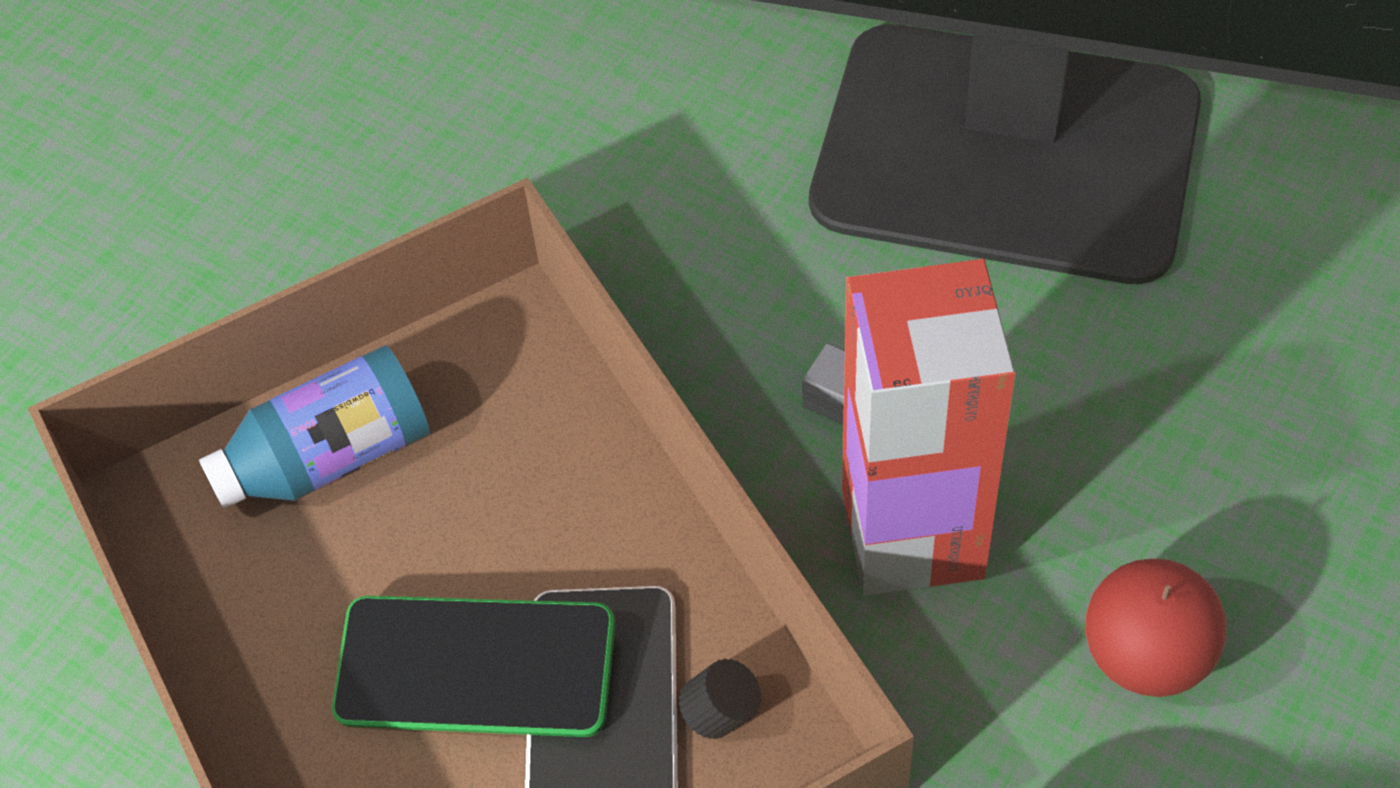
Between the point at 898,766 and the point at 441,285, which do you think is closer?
the point at 898,766

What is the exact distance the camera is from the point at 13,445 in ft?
3.722

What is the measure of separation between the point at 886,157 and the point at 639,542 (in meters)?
0.299

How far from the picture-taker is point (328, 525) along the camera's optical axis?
3.580ft

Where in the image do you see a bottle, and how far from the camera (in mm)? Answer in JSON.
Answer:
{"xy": [319, 432], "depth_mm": 1065}

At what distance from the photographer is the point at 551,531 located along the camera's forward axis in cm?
108.2

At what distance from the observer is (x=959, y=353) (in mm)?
901

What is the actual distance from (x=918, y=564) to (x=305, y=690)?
327mm

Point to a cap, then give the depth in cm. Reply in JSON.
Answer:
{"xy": [720, 698], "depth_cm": 98.4}

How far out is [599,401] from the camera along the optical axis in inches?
44.41

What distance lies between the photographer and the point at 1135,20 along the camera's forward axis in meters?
1.095

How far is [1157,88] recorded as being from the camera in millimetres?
1229

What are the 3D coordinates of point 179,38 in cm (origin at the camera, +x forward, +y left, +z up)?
(130.8, 34.3, 23.4)

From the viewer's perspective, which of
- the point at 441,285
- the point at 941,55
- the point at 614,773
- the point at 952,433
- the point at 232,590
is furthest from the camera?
the point at 941,55

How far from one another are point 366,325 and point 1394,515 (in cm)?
58.1

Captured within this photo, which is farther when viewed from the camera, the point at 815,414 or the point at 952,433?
the point at 815,414

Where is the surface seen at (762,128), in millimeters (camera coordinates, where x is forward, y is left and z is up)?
(1240, -39, 166)

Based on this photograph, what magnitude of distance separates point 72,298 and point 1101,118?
634 millimetres

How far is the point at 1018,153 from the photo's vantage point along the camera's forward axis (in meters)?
1.205
